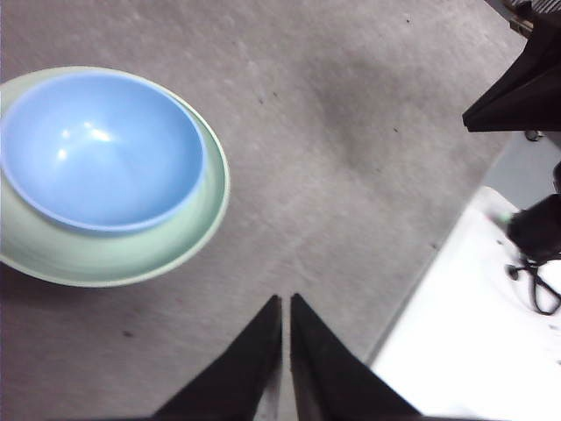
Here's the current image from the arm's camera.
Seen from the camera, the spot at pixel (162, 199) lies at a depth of 31.1 cm.
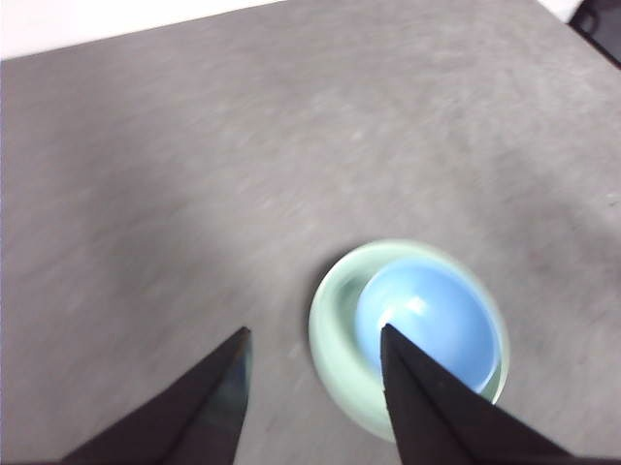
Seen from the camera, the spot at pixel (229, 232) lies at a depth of 47.5 cm.
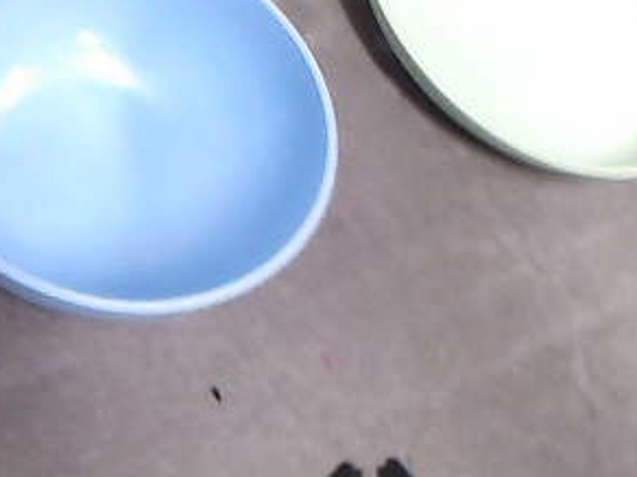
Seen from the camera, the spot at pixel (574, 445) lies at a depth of 38.3 cm.
